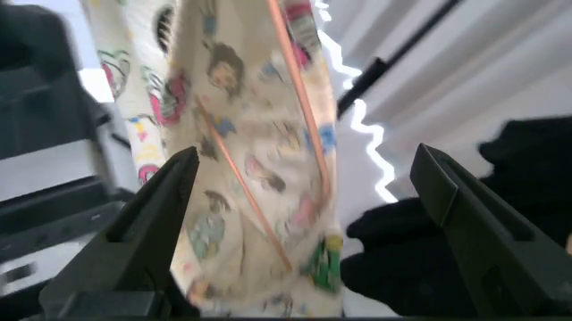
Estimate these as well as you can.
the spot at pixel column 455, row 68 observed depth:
933mm
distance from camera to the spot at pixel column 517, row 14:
746mm
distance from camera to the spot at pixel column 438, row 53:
967mm
